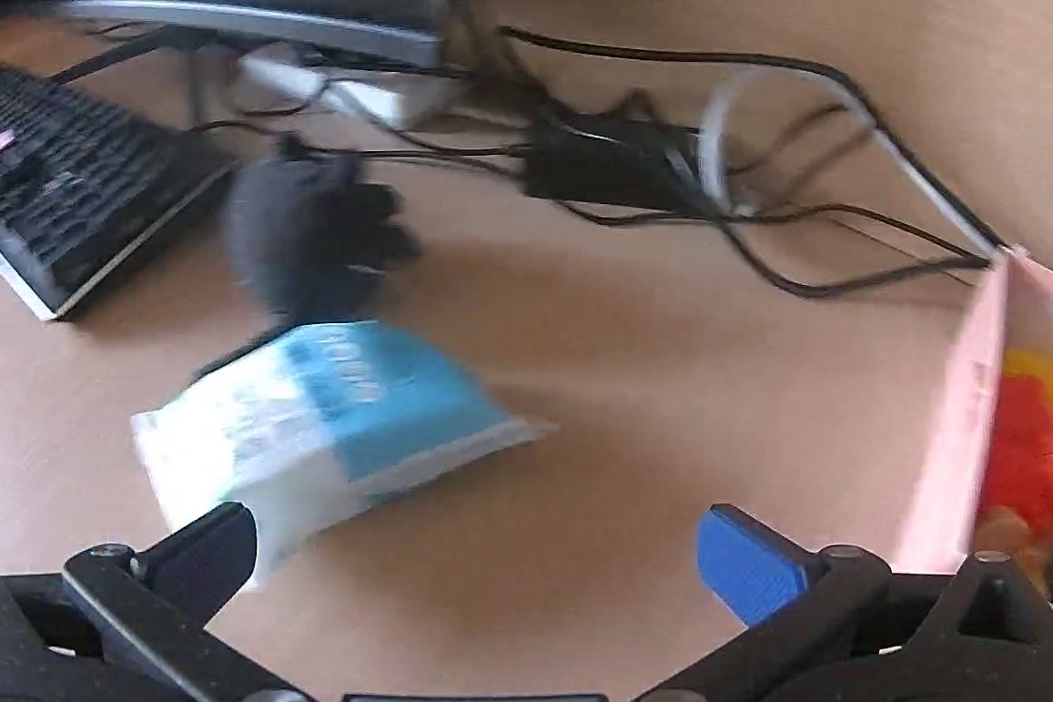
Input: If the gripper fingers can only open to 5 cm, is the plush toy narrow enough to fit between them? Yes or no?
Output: No.
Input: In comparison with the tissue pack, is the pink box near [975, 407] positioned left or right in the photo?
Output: Right.
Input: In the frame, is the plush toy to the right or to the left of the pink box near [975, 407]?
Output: Left.
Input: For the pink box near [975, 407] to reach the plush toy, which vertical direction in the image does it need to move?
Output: Up.
